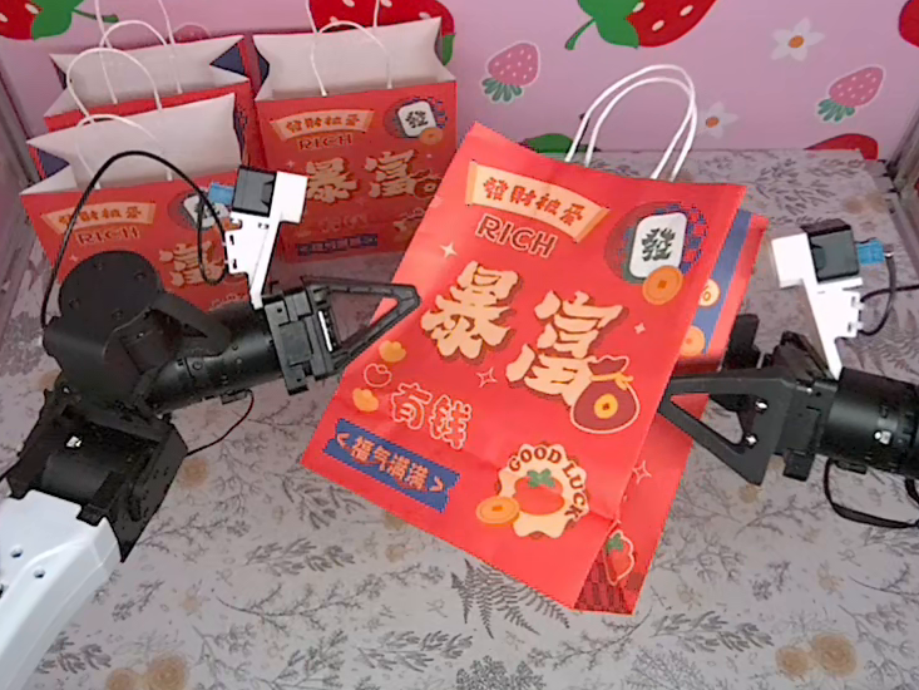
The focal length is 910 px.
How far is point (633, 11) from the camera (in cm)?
109.7
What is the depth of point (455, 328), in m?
0.614
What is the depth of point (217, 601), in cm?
87.4
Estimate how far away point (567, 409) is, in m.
0.547
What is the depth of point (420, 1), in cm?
108.6
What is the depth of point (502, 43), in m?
1.133
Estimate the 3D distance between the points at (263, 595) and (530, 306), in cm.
46.3
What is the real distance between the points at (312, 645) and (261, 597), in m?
0.069
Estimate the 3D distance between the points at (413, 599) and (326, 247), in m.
0.434
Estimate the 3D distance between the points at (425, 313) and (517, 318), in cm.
6.6
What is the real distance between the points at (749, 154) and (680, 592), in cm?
63.6
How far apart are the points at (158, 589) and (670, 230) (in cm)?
61.5
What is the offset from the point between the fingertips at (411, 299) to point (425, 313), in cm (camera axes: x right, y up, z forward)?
0.9, -0.9, -0.1
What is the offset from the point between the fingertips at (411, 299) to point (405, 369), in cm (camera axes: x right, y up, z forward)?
-0.4, -4.6, -1.7
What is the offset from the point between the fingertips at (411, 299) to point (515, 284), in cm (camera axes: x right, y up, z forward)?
7.0, 1.1, -1.8
